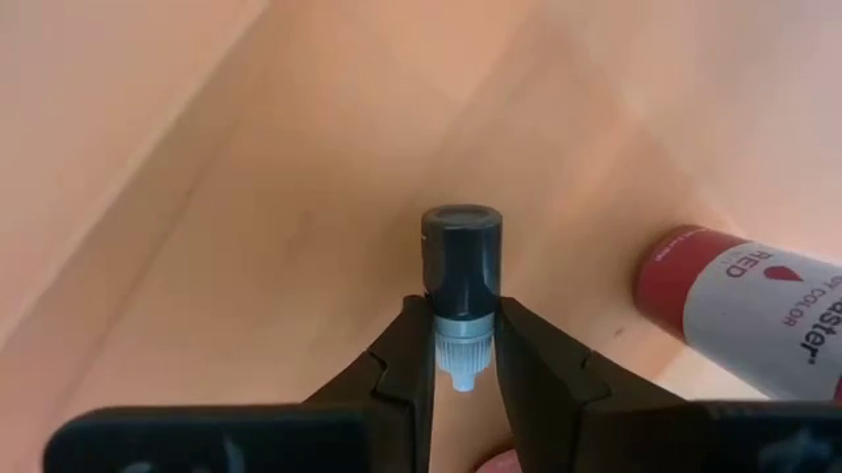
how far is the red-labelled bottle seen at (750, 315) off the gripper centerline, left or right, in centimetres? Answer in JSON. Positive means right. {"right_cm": 7.0}
